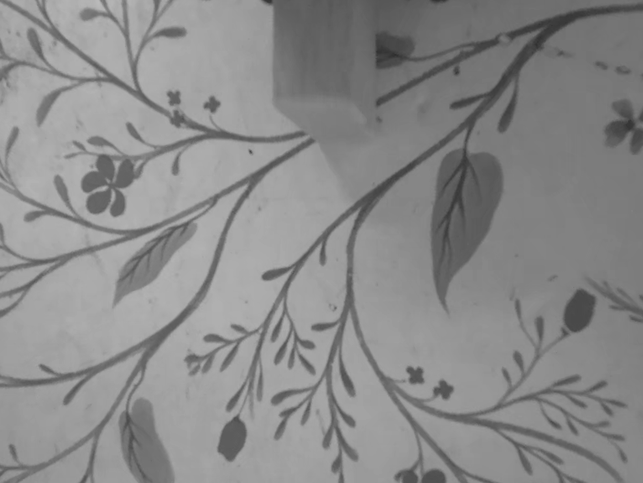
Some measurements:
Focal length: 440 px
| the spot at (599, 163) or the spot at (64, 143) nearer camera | The spot at (599, 163). |
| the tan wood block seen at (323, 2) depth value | 74 mm. |
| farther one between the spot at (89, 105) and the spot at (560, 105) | The spot at (89, 105). |
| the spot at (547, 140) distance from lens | 91 mm. |
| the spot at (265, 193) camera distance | 108 mm. |
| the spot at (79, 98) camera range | 122 mm. |
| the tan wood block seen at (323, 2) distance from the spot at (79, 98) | 81 mm. |
